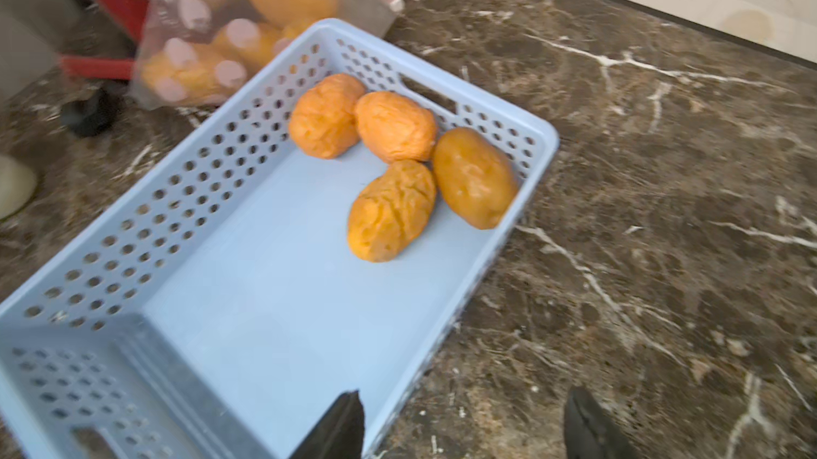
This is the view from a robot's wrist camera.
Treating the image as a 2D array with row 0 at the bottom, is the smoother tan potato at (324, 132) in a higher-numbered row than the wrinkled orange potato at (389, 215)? Yes.
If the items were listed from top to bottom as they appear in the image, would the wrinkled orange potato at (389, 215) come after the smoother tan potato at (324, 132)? Yes.
